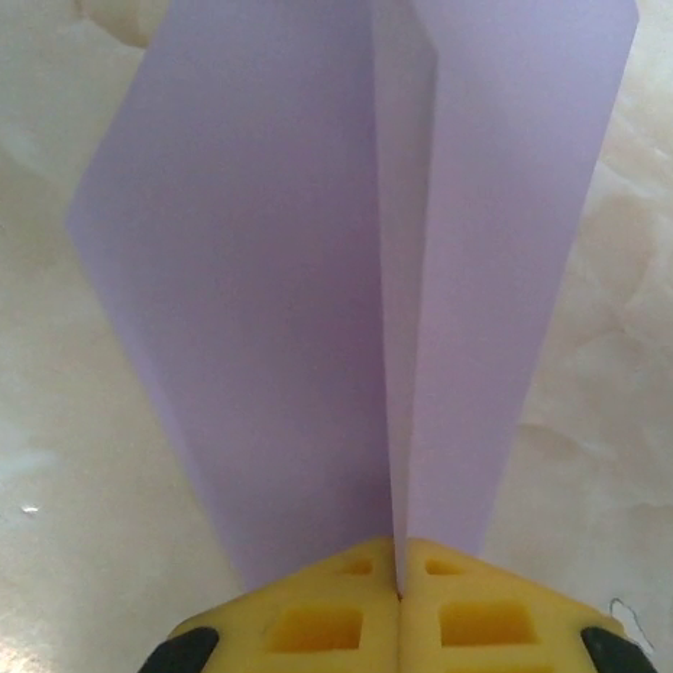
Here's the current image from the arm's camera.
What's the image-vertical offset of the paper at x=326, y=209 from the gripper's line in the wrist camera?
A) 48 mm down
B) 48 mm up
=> B
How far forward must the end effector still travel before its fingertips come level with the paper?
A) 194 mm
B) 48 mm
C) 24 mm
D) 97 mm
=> B
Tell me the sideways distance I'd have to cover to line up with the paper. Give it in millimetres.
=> 14 mm to the left.
